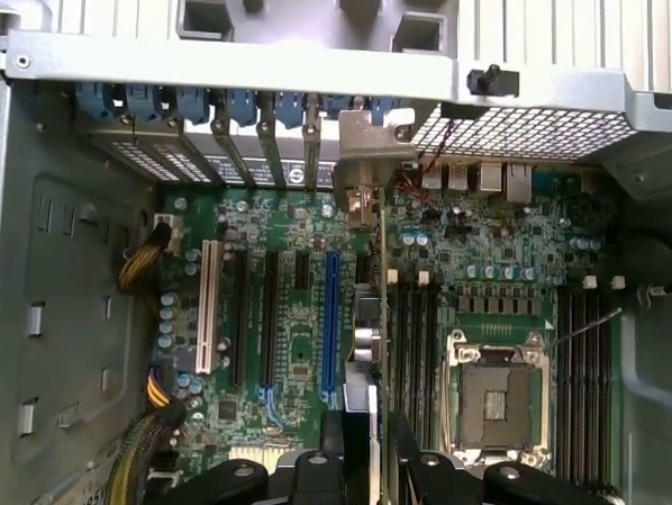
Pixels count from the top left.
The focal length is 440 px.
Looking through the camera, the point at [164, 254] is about 29.6cm away.
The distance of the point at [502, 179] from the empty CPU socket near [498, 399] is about 15.0cm.
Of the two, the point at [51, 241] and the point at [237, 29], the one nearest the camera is the point at [51, 241].
